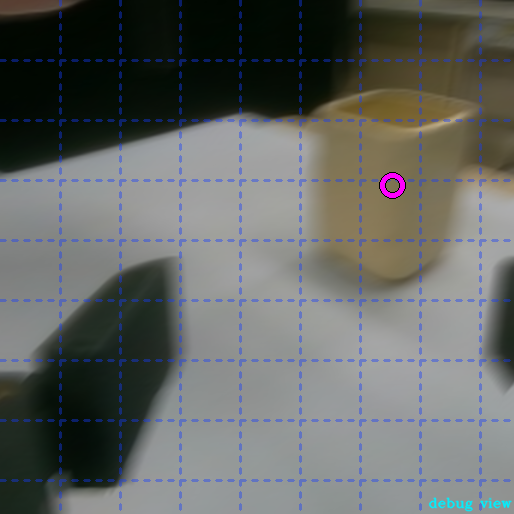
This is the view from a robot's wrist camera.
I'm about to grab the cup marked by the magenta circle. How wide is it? 9.9 centimeters
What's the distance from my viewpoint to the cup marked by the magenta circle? 28.3 centimeters
